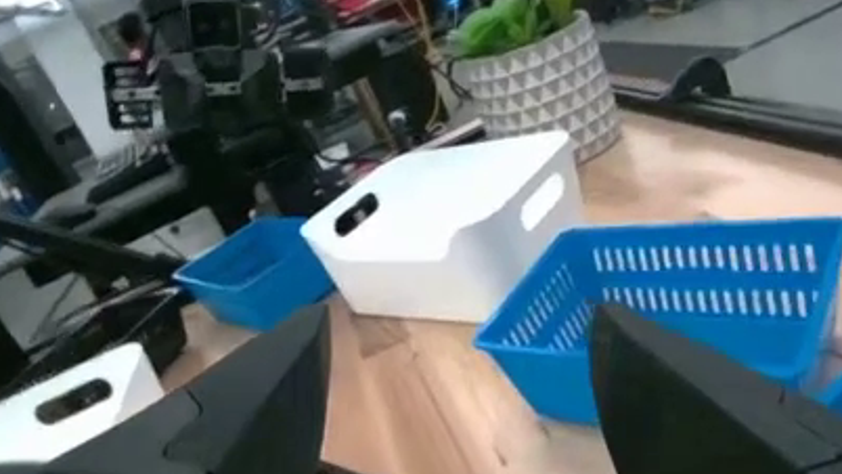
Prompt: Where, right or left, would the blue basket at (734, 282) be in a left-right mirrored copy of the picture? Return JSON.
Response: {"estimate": "left"}

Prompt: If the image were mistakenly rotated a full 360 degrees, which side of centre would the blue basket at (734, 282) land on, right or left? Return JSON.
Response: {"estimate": "right"}

